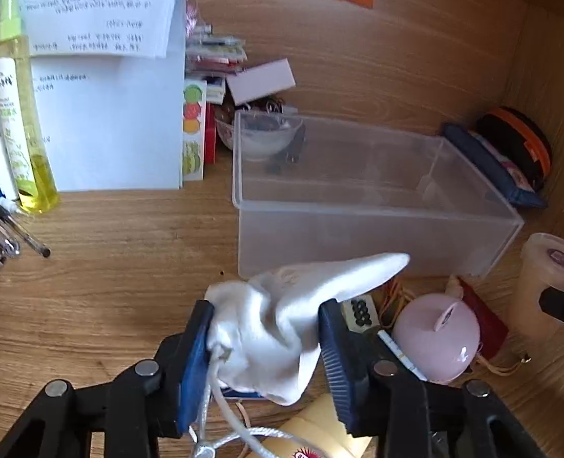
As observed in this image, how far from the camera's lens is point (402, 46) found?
14.97 inches

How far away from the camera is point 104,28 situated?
0.17m

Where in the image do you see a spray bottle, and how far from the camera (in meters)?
(17,113), 0.181 meters

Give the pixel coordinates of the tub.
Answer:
(545, 277)

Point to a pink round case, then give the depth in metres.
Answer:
[437, 338], 0.167 metres

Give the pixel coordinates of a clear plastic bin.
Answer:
(371, 226)

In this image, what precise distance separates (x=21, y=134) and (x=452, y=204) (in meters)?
0.45

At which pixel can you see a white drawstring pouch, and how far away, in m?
(304, 292), 0.115 m

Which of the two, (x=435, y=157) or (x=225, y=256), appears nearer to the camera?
(x=225, y=256)

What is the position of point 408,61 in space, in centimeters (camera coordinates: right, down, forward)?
(19.2, -25.0, 39.8)

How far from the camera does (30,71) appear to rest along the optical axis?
0.18 m

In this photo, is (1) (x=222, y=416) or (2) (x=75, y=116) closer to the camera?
(1) (x=222, y=416)

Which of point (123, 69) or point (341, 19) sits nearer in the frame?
point (123, 69)

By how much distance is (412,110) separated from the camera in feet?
1.49

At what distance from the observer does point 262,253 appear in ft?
0.72

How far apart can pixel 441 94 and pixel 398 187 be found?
222 mm

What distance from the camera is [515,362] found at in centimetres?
20.1

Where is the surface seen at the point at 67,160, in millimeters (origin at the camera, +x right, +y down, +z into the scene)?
(-214, -70, 258)

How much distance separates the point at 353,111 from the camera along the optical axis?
439 mm

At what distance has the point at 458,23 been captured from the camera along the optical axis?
35.9 cm

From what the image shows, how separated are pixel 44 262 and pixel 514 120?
63.6 centimetres

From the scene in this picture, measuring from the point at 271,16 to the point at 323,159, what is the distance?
0.637ft
